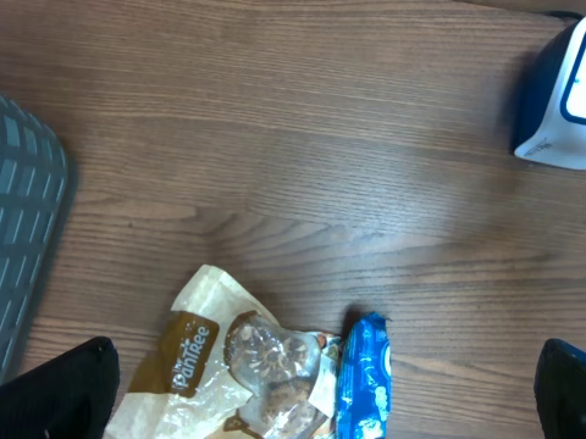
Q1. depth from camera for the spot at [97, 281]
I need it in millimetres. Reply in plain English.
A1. The spot at [97, 281] appears at a camera distance of 400 mm.

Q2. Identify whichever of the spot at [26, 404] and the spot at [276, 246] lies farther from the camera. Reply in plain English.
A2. Out of the spot at [26, 404] and the spot at [276, 246], the one further from the camera is the spot at [276, 246].

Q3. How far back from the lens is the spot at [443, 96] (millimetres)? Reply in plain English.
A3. The camera sees the spot at [443, 96] at a depth of 403 mm.

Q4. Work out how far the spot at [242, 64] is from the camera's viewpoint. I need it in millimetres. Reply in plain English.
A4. From the viewpoint of this photo, the spot at [242, 64] is 409 mm away.

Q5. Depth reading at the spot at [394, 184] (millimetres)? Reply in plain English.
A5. From the viewpoint of this photo, the spot at [394, 184] is 398 mm away.

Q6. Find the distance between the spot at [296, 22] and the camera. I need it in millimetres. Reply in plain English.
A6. The spot at [296, 22] has a depth from the camera of 411 mm.

